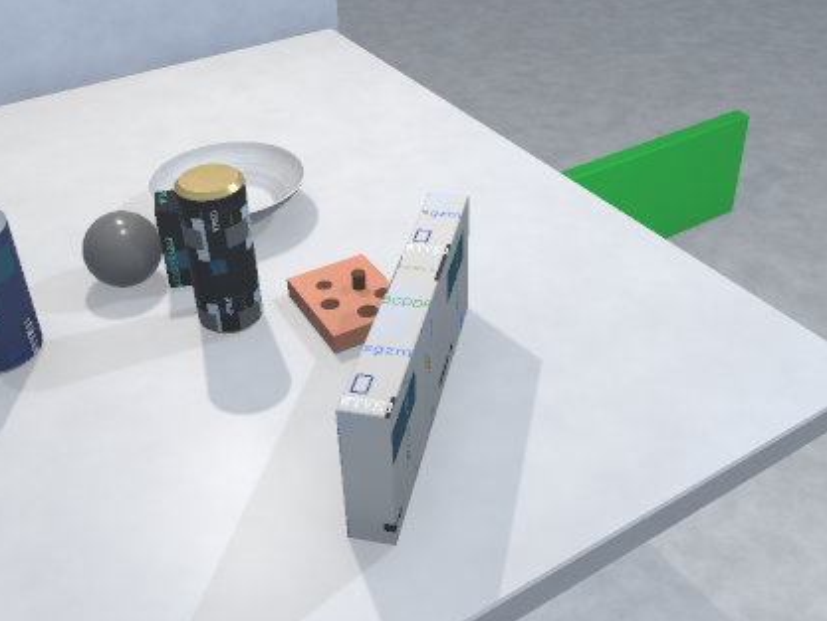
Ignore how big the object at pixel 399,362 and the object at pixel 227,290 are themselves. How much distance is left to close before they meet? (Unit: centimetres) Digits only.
13.4
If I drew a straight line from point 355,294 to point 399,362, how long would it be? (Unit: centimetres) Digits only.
22.0
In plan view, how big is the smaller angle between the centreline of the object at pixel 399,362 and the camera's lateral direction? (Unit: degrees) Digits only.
77
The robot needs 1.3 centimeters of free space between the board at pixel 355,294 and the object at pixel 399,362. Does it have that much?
no
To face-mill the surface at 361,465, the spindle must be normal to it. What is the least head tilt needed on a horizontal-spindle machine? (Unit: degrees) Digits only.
0
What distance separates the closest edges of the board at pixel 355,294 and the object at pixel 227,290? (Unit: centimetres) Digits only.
2.6
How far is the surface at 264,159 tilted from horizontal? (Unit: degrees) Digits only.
47
